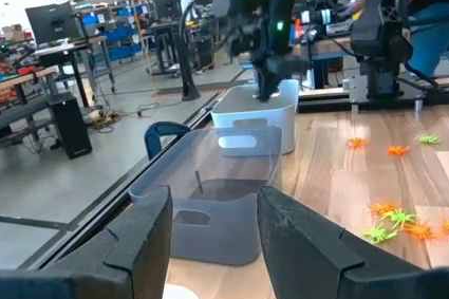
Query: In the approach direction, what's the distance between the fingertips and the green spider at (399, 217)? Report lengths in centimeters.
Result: 22.1 cm.
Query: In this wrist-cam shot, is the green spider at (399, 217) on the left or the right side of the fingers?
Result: Right.
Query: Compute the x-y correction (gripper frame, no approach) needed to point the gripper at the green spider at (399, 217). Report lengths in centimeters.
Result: Right by 21.8 cm / down by 14.3 cm.
